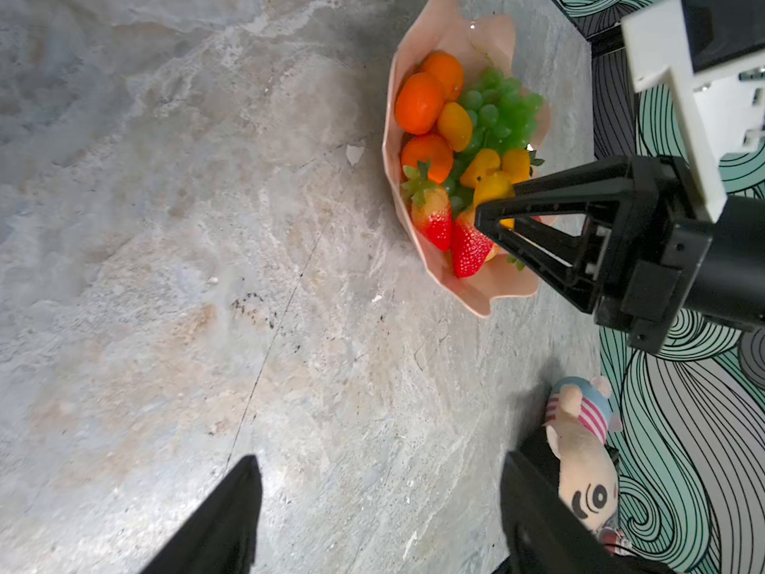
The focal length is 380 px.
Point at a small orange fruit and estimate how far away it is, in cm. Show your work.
Pixel: (444, 67)
Edge pixels: (430, 54), (461, 91)
Apparent size = sqrt((461 - 430)**2 + (91 - 54)**2) = 48 px
Actual size ~ 3.8 cm
Distance from the camera = focal length * actual size / apparent size = 380 * 3.8 / 48 = 30.1 cm
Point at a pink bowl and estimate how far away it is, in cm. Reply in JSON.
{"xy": [477, 41], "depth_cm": 34.5}
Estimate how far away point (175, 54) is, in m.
0.22
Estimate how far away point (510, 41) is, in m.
0.36
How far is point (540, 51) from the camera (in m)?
0.55
